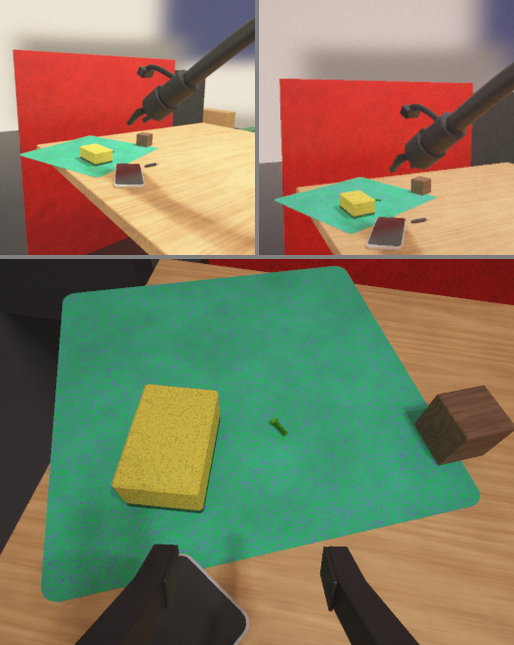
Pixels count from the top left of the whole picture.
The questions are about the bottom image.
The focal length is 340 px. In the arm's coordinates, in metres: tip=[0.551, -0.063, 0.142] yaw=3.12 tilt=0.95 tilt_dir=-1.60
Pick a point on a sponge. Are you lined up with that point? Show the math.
Sponge: at (170, 449)
Where the gripper would land if it went straight down: (246, 600)
Offset right in the image ≈ -0.060 m
Offset up in the image ≈ 0.099 m
Image right, in the arm's axes = (cos(yaw), sin(yaw)) = (cos(3.12), sin(3.12)) = (-1.000, 0.022)
Image up, in the arm's axes = (-sin(yaw), cos(yaw)) = (-0.022, -1.000)
Move = offset right * image right + offset up * image up = -0.060 * (-1.000, 0.022) + 0.099 * (-0.022, -1.000) = (0.058, -0.100) m
Target = tip + move = (0.551, -0.063) + (0.058, -0.100) = (0.609, -0.163) m
Distance to move = sqrt(0.058^2 + (-0.100)^2) = 0.116 m
Lined up (within 0.02 m)? 0.116 >= 0.02, so no
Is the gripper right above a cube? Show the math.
Cube: at (463, 425)
Where the gripper would land if it went straight down: (246, 600)
Offset right in the image ≈ 0.168 m
Offset up in the image ≈ 0.125 m
Image right, in the arm's axes = (cos(yaw), sin(yaw)) = (cos(3.12), sin(3.12)) = (-1.000, 0.022)
Image up, in the arm's axes = (-sin(yaw), cos(yaw)) = (-0.022, -1.000)
Move = offset right * image right + offset up * image up = 0.168 * (-1.000, 0.022) + 0.125 * (-0.022, -1.000) = (-0.171, -0.121) m
Target = tip + move = (0.551, -0.063) + (-0.171, -0.121) = (0.380, -0.184) m
Distance to move = sqrt((-0.171)^2 + (-0.121)^2) = 0.209 m
Lined up (within 0.02 m)? 0.209 >= 0.02, so no
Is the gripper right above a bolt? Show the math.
Bolt: at (278, 426)
Where the gripper would land if it went straight down: (246, 600)
Offset right in the image ≈ 0.026 m
Offset up in the image ≈ 0.146 m
Image right, in the arm's axes = (cos(yaw), sin(yaw)) = (cos(3.12), sin(3.12)) = (-1.000, 0.022)
Image up, in the arm's axes = (-sin(yaw), cos(yaw)) = (-0.022, -1.000)
Move = offset right * image right + offset up * image up = 0.026 * (-1.000, 0.022) + 0.146 * (-0.022, -1.000) = (-0.029, -0.145) m
Target = tip + move = (0.551, -0.063) + (-0.029, -0.145) = (0.522, -0.208) m
Distance to move = sqrt((-0.029)^2 + (-0.145)^2) = 0.148 m
Lined up (within 0.02 m)? 0.148 >= 0.02, so no
